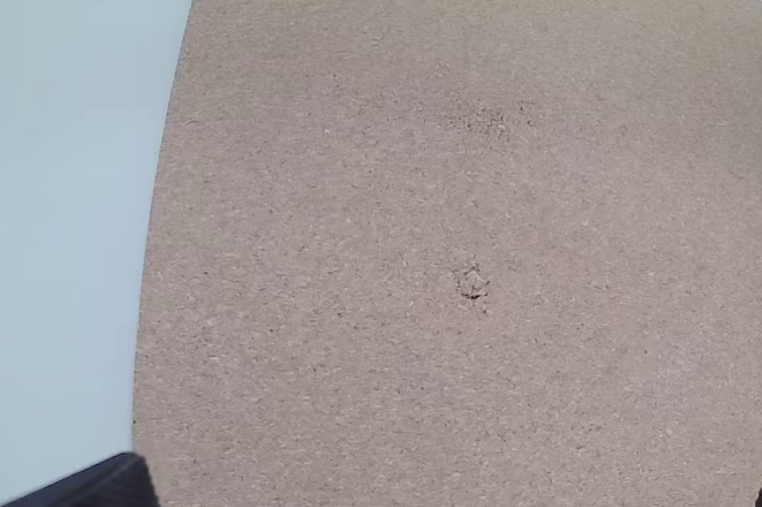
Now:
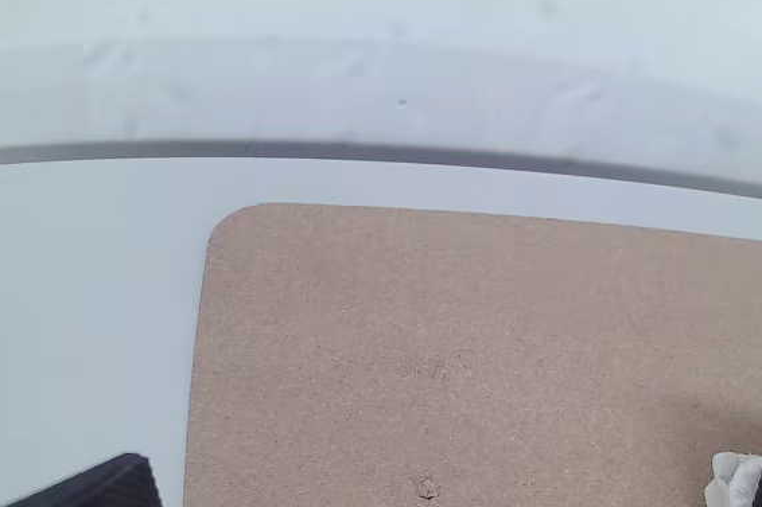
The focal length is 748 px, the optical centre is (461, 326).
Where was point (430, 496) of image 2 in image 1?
[475, 295]
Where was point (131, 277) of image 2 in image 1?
[102, 11]
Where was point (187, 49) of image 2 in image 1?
out of view
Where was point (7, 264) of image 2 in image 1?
out of view
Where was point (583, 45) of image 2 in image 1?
out of view
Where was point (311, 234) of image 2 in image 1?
out of view
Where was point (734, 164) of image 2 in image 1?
out of view
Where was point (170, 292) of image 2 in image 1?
[148, 24]
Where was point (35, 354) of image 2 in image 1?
out of view
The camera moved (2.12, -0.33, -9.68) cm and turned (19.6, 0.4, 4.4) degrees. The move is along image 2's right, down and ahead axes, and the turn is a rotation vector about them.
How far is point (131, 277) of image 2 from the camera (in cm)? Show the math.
Match in image 1: (102, 11)
Lens distortion: too large to triangulate
Depth by eye ≈ 39.3 cm
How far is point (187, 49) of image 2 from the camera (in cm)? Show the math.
Match in image 1: out of view, so can't triangulate
Depth by eye ≈ 44.9 cm
